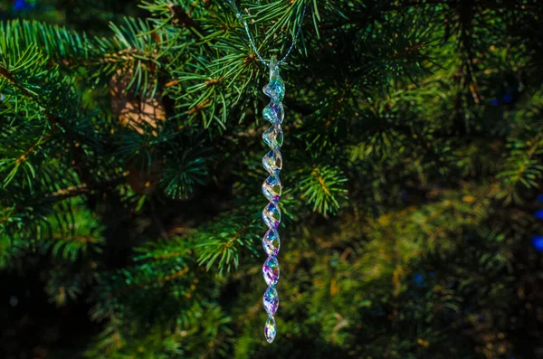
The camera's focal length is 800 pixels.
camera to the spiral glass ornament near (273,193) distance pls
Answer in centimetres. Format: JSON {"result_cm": 41.5}
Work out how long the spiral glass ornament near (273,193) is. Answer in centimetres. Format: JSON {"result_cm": 14.5}
